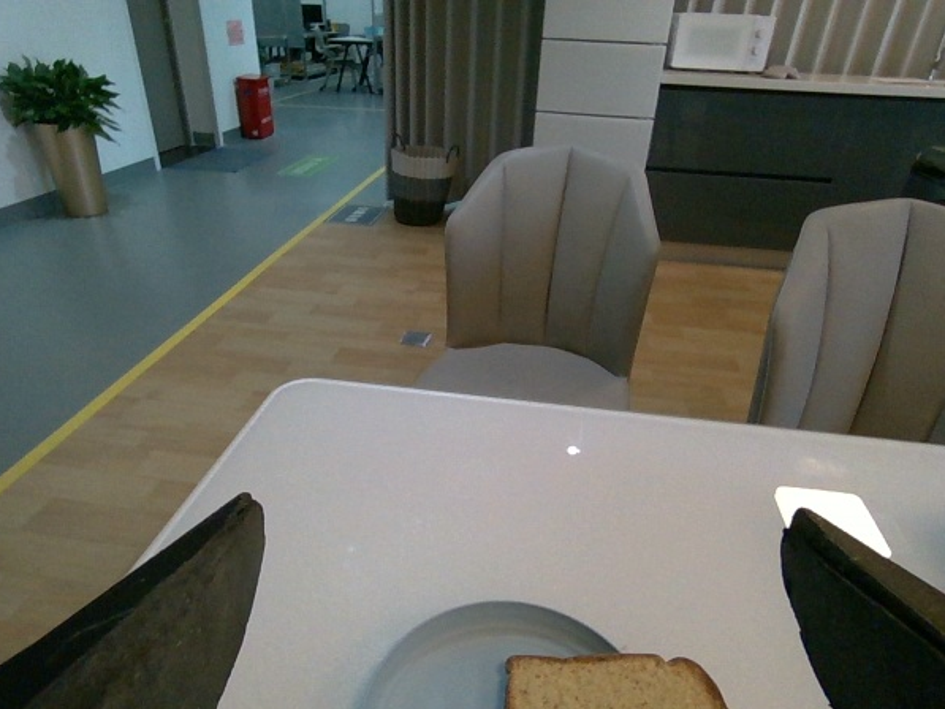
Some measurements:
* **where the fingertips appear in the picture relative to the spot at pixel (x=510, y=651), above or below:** above
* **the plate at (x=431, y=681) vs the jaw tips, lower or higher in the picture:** lower
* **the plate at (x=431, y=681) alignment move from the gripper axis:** left 1.2 in; down 13.2 in
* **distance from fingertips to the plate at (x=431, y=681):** 15.5 in
